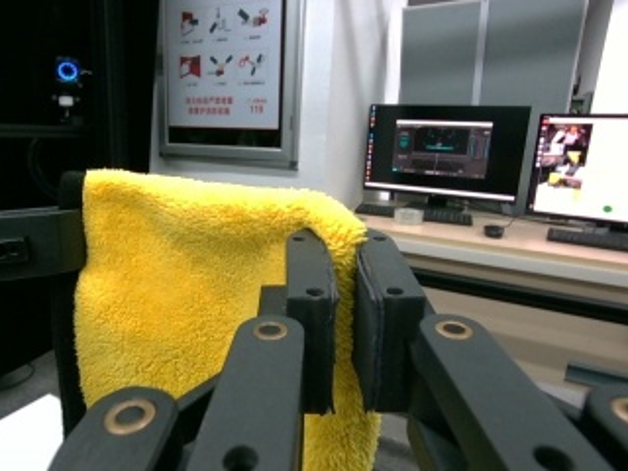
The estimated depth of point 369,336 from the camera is 0.3 ft.
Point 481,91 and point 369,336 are 6.5 ft apart.
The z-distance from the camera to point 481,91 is 6.0 ft.
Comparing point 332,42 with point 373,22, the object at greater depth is point 373,22.
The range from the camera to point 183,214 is 0.5 ft.
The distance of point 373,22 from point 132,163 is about 3.6 ft.
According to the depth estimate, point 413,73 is 6.4 ft from the camera.
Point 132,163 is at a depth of 5.2 ft.
